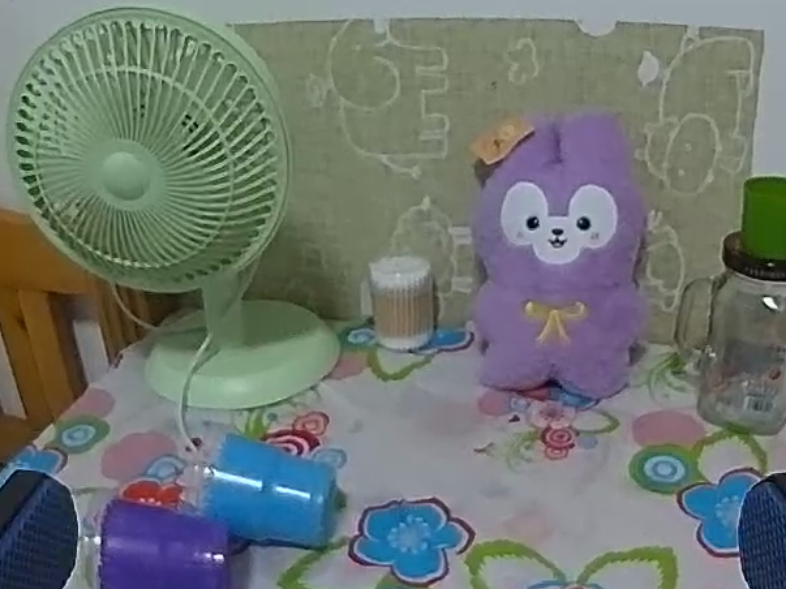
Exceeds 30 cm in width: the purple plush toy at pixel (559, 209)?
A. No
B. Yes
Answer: A. No
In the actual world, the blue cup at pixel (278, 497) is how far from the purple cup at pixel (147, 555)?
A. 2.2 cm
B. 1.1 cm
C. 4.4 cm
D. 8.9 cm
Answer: D. 8.9 cm
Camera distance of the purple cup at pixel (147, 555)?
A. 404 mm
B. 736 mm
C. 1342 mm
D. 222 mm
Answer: A. 404 mm
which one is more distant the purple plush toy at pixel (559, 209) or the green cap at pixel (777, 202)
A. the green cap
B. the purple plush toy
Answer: B. the purple plush toy
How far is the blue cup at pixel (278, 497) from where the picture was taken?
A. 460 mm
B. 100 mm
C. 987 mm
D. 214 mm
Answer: A. 460 mm
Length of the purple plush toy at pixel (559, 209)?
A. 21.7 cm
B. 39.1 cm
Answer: A. 21.7 cm
